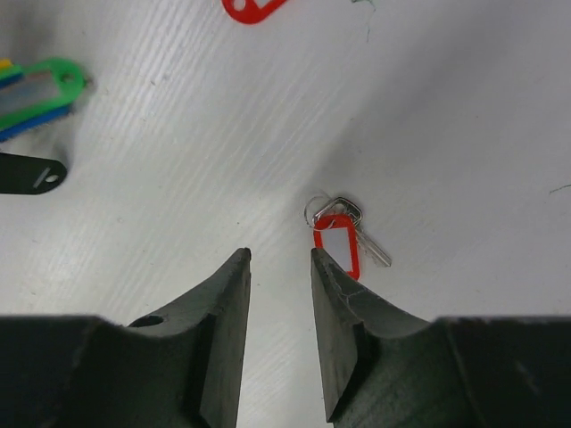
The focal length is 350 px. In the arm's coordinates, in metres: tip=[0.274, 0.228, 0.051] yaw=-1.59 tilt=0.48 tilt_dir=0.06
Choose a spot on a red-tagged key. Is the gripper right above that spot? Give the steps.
Red-tagged key: at (334, 234)
Spot straight below the gripper: (284, 217)
Error right in the picture ~ 0.027 m
Error up in the picture ~ -0.009 m
Picture right, in the arm's axes = (cos(yaw), sin(yaw)) = (cos(-1.59), sin(-1.59)) = (-0.019, -1.000)
Picture up, in the arm's axes = (-sin(yaw), cos(yaw)) = (1.000, -0.019)
Move = error right * picture right + error up * picture up = 0.027 * (-0.019, -1.000) + (-0.009) * (1.000, -0.019) = (-0.010, -0.027) m
New position = tip + move = (0.274, 0.228) + (-0.010, -0.027) = (0.264, 0.201) m
Length of the move = sqrt((-0.010)**2 + (-0.027)**2) = 0.029 m
Lined up (within 0.02 m)? 0.029 >= 0.02, so no
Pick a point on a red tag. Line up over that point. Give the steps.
Red tag: at (251, 13)
Spot straight below the gripper: (284, 217)
Error right in the picture ~ -0.015 m
Error up in the picture ~ 0.095 m
Picture right, in the arm's axes = (cos(yaw), sin(yaw)) = (cos(-1.59), sin(-1.59)) = (-0.019, -1.000)
Picture up, in the arm's axes = (-sin(yaw), cos(yaw)) = (1.000, -0.019)
Move = error right * picture right + error up * picture up = -0.015 * (-0.019, -1.000) + 0.095 * (1.000, -0.019) = (0.095, 0.013) m
New position = tip + move = (0.274, 0.228) + (0.095, 0.013) = (0.369, 0.241) m
Length of the move = sqrt(0.095**2 + 0.013**2) = 0.096 m
Lined up before moving (within 0.02 m)? 0.096 >= 0.02, so no
